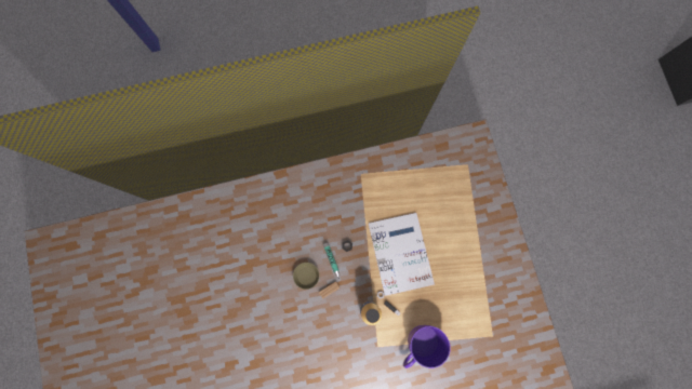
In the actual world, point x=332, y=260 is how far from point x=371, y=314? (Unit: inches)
7.7
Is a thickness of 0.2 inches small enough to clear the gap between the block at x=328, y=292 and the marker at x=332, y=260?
yep
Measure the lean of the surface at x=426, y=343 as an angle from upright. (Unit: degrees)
90
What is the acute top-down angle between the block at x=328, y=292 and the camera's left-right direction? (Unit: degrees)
32
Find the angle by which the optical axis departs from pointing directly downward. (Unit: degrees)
10
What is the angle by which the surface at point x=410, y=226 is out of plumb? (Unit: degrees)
90
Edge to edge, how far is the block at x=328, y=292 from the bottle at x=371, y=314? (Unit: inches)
2.6
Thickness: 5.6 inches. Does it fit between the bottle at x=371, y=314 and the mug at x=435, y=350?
nope
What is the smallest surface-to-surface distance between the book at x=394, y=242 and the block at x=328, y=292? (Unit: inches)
4.1
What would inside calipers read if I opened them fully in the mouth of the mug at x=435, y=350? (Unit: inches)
3.3
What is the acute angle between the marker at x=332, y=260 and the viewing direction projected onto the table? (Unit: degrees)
22
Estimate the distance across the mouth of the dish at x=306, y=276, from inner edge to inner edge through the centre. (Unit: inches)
2.4
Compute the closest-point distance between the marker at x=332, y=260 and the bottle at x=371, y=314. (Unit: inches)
3.2
